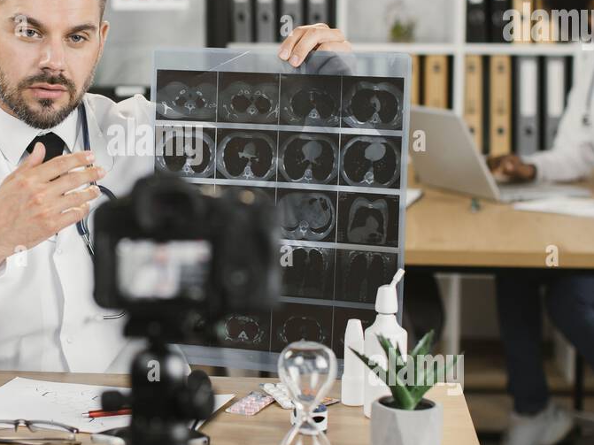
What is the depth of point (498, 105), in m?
3.88
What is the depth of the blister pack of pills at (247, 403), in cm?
145.4
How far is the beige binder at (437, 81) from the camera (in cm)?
391.4
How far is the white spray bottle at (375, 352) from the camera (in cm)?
137.8
